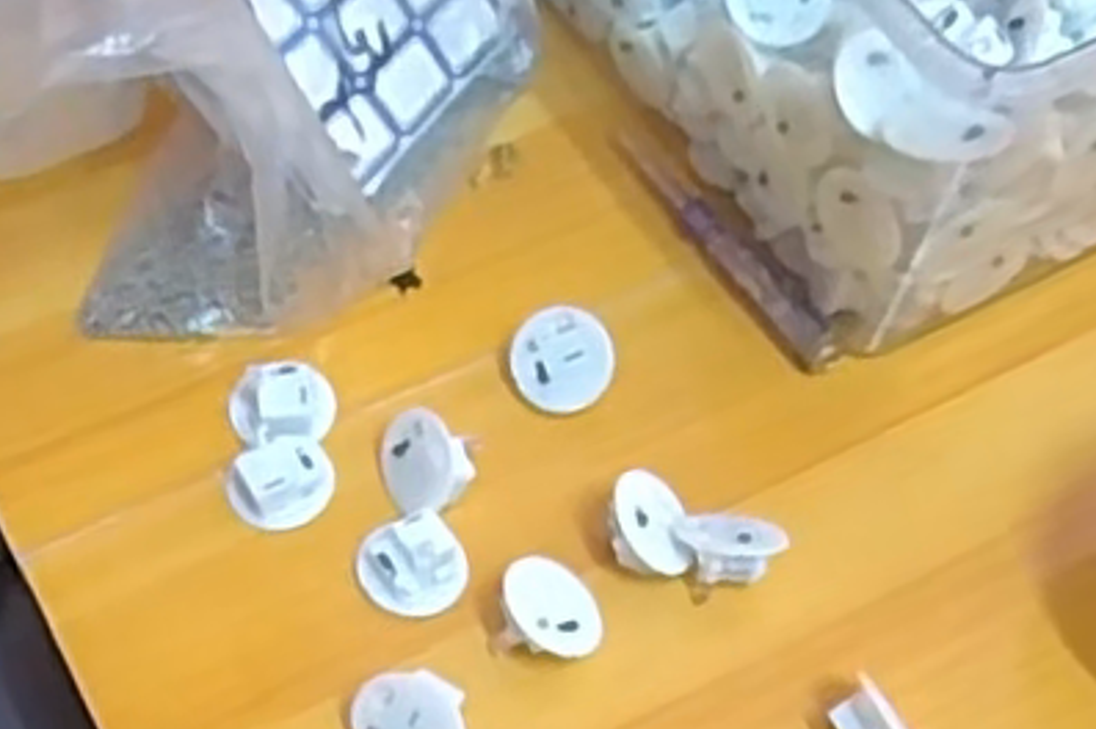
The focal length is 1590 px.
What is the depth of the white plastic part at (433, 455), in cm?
48.3
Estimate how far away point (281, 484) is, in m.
0.479
